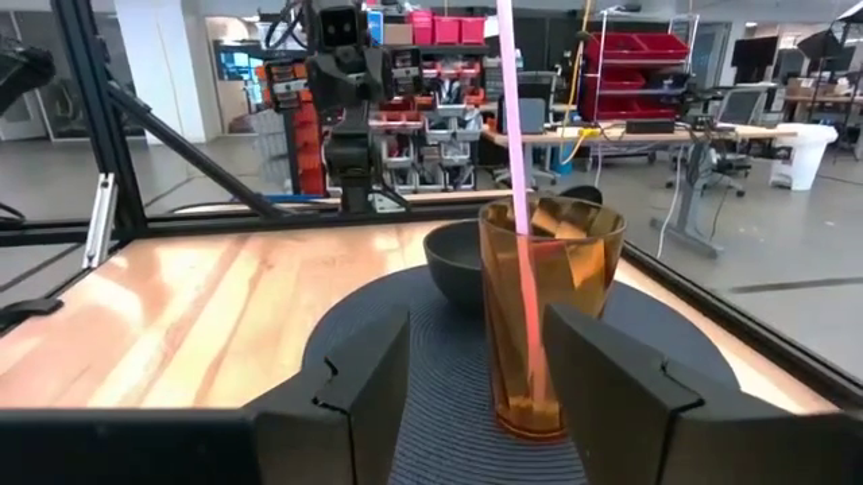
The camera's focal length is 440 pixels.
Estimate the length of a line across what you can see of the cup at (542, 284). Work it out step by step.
Physical size: about 17.2 cm
Edges: (519, 435), (556, 197)
Apparent size = sqrt((556 - 519)^2 + (435 - 197)^2) = 241 px
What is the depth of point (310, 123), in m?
2.524
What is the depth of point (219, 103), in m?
5.191
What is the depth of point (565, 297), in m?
0.251
